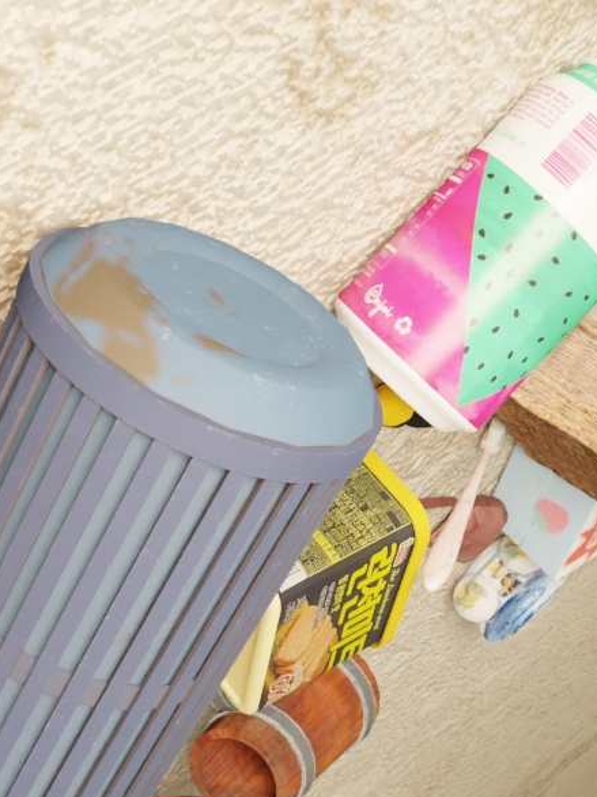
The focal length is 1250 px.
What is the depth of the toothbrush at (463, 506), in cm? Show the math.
Edges: (497, 420), (428, 591)
True span across the view ≈ 10.9 cm
Span in pixels = √((497 - 428)² + (591 - 420)²) = 184 px
Depth = focal length × true span / span in pixels = 1250 × 10.9 / 184 = 74.0 cm
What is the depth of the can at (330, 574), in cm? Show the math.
Edges: (379, 455), (225, 710)
True span across the view ≈ 16.4 cm
Span in pixels = √((379 - 225)² + (710 - 455)²) = 298 px
Depth = focal length × true span / span in pixels = 1250 × 16.4 / 298 = 68.8 cm
